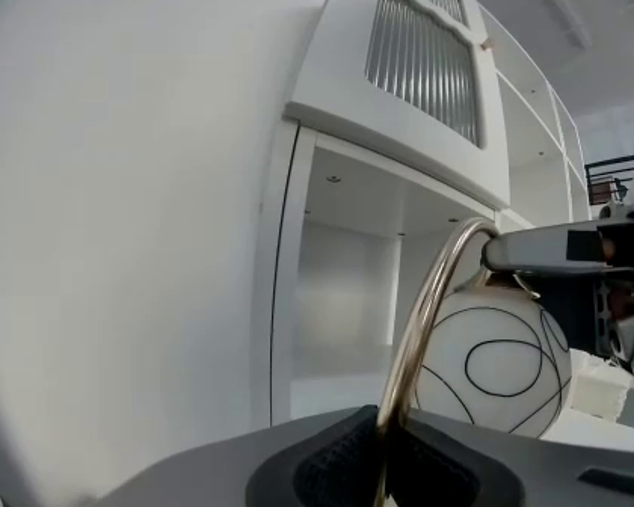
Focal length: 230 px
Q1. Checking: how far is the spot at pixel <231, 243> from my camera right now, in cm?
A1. 17.2

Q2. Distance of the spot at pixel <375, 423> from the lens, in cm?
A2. 7.9

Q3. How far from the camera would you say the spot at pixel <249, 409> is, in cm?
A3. 15.1

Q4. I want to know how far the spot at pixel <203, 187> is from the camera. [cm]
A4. 17.0

